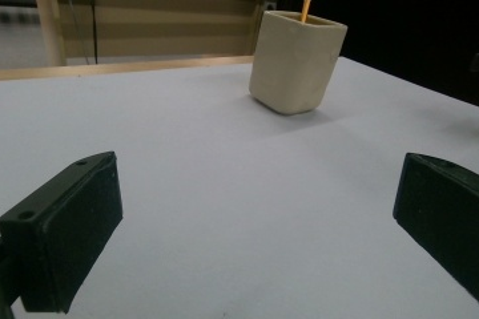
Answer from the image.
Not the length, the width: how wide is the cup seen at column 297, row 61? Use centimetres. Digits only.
9.4
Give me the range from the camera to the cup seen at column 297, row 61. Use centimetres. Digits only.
32.1
